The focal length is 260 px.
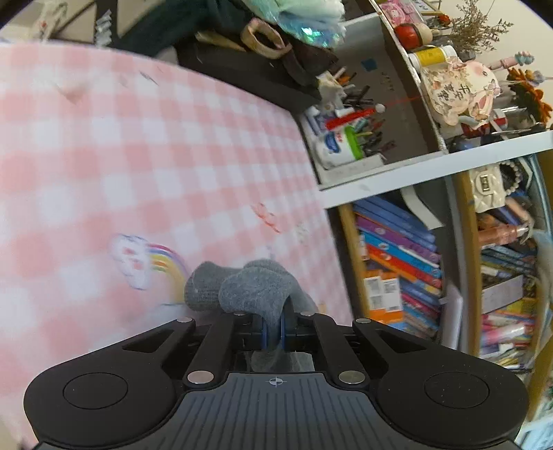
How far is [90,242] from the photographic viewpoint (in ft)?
0.44

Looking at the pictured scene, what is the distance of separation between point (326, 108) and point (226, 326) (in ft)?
2.21

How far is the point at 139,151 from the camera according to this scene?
0.593 ft

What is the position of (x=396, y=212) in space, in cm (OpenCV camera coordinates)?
(28.4, -6.0, 56.7)

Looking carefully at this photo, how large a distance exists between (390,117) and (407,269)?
17.74 inches

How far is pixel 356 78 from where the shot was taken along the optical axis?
23.71 inches

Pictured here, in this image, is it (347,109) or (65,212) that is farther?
(347,109)

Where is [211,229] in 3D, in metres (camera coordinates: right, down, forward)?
(-0.063, -0.008, 0.238)

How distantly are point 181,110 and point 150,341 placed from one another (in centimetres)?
23.3

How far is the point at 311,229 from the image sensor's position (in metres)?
0.45

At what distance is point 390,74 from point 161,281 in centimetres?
84.7

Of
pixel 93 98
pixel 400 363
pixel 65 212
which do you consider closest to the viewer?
pixel 400 363

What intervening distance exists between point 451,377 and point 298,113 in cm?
57.7

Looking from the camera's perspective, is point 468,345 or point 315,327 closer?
point 315,327

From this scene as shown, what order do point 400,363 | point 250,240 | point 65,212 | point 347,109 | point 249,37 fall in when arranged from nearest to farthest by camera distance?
point 400,363
point 65,212
point 250,240
point 249,37
point 347,109

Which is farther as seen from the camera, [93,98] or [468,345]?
[468,345]

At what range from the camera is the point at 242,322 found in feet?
0.33

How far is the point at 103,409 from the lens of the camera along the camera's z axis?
39 mm

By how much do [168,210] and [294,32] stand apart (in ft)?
1.11

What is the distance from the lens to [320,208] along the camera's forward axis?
52.4cm

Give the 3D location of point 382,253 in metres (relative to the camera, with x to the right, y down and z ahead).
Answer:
(0.259, 0.040, 0.595)

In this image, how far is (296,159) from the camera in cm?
46.8

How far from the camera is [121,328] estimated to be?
139mm
